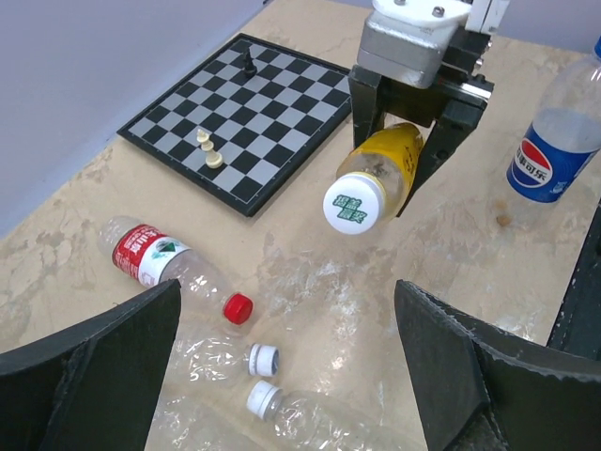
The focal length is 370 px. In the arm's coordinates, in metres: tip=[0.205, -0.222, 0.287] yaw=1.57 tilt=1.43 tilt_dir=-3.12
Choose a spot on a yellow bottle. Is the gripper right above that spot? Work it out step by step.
Yellow bottle: pixel (368, 193)
Where the gripper would land: (340, 399)
Error right in the picture: about 0.038 m
Error up in the picture: about 0.053 m
Picture right, in the arm's axes = (cos(yaw), sin(yaw)) = (cos(1.57), sin(1.57)) = (0.001, 1.000)
Picture up, in the arm's axes = (-sin(yaw), cos(yaw)) = (-1.000, 0.001)
Move = error right * picture right + error up * picture up = 0.038 * (0.001, 1.000) + 0.053 * (-1.000, 0.001) = (-0.053, 0.038) m
New position = tip + move = (0.205, -0.222) + (-0.053, 0.038) = (0.152, -0.184) m
Distance to move = sqrt((-0.053)^2 + 0.038^2) = 0.065 m
Lined up (within 0.02 m)? 0.065 >= 0.02, so no
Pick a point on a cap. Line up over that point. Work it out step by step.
Cap: pixel (264, 392)
Where the gripper would land: (340, 399)
Error right in the picture: about -0.068 m
Error up in the picture: about 0.001 m
Picture right, in the arm's axes = (cos(yaw), sin(yaw)) = (cos(1.57), sin(1.57)) = (0.001, 1.000)
Picture up, in the arm's axes = (-sin(yaw), cos(yaw)) = (-1.000, 0.001)
Move = error right * picture right + error up * picture up = -0.068 * (0.001, 1.000) + 0.001 * (-1.000, 0.001) = (-0.001, -0.068) m
New position = tip + move = (0.205, -0.222) + (-0.001, -0.068) = (0.204, -0.290) m
Distance to move = sqrt((-0.001)^2 + (-0.068)^2) = 0.068 m
Lined up to begin with (within 0.02 m)? 0.068 >= 0.02, so no
